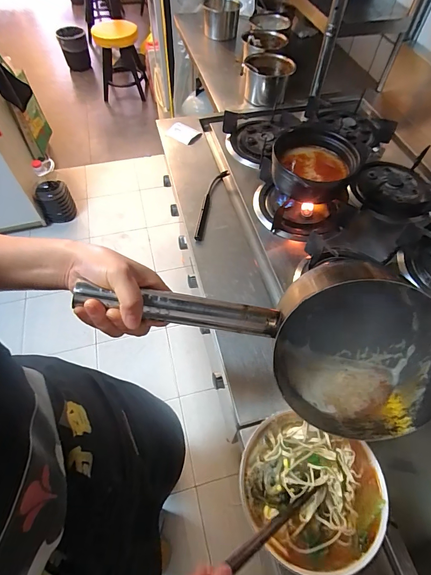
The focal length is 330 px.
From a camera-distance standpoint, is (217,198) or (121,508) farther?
(217,198)

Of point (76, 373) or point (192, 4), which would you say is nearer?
point (76, 373)

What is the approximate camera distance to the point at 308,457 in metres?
0.44

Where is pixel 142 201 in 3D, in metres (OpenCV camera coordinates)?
(-0.419, -0.495, 1.858)

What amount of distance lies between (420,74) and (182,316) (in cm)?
129.5

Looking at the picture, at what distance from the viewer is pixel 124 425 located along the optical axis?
1.665ft

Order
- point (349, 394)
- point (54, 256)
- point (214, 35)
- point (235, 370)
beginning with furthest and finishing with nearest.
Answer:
point (214, 35) → point (235, 370) → point (349, 394) → point (54, 256)

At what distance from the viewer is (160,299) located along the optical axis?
0.33 m

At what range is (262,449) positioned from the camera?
17.56 inches

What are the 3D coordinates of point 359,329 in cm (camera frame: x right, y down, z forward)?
(18.5, 5.3, 42.5)

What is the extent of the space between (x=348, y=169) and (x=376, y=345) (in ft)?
1.43

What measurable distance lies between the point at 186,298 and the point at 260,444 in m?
0.24

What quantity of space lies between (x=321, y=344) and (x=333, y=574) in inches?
9.65

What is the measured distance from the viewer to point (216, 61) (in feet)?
3.82

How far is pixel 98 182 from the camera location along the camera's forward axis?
6.189ft

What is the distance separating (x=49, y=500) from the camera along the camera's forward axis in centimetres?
25.6

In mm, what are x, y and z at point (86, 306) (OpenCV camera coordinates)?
(-117, 17, 300)

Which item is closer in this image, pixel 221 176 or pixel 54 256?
pixel 54 256

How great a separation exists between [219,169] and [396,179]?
0.44 meters

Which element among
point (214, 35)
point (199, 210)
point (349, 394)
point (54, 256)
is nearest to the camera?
point (54, 256)

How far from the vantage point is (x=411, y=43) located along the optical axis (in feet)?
3.24

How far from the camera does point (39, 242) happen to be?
338 millimetres

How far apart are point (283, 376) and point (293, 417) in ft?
0.28
